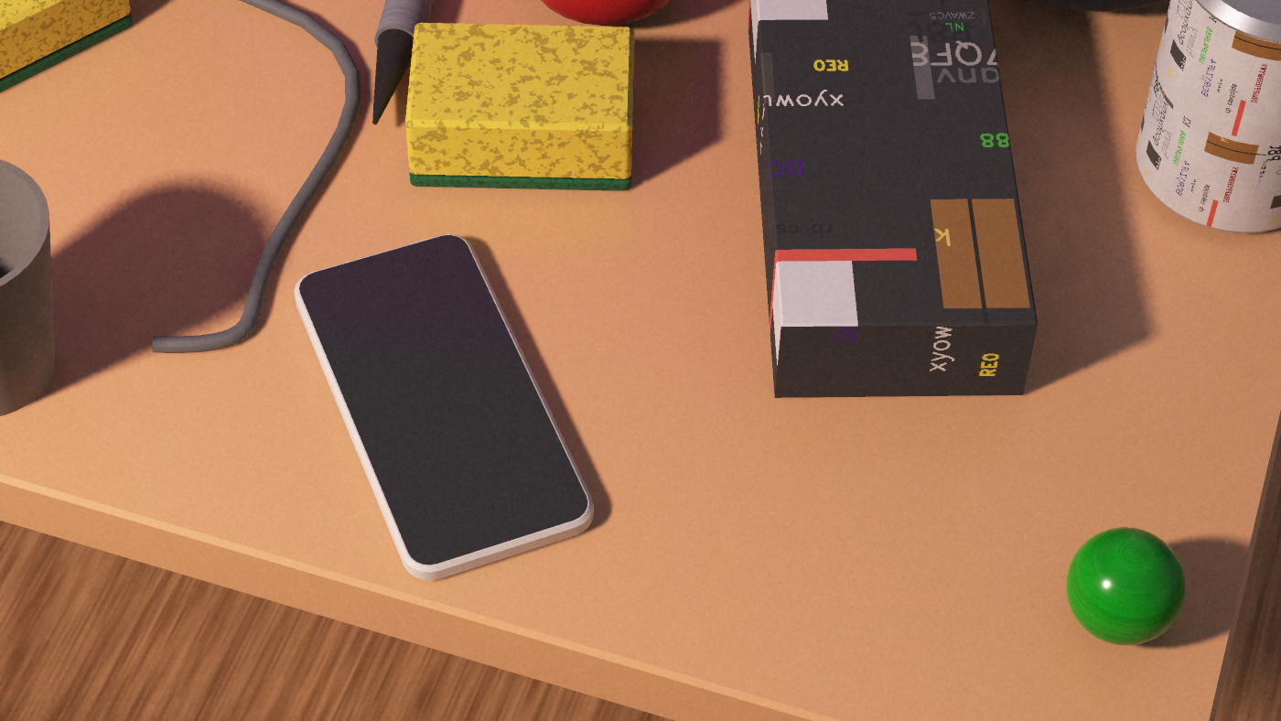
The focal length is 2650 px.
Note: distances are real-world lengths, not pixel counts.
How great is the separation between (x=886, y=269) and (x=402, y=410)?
181 mm

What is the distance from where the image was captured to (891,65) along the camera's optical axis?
1.016m

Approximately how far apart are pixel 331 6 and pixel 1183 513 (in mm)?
406

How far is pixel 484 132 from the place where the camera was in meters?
1.005

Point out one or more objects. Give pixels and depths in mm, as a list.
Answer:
- box (888, 200): 972 mm

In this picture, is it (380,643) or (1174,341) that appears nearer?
(1174,341)

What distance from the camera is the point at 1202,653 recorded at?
0.903 metres

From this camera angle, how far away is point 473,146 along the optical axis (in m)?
1.011

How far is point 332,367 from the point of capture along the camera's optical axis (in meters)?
0.964

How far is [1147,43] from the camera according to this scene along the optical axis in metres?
1.086

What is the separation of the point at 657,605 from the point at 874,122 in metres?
0.210

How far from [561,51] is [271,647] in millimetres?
738

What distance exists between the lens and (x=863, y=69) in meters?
1.014

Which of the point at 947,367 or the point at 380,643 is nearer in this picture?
the point at 947,367

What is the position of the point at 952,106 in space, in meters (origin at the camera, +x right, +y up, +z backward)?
(0.118, 0.096, -1.003)

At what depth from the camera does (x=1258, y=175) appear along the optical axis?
99.1 centimetres

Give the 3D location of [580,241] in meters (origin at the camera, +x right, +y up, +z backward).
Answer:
(-0.023, 0.046, -1.015)

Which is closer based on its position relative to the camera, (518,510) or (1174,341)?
(518,510)
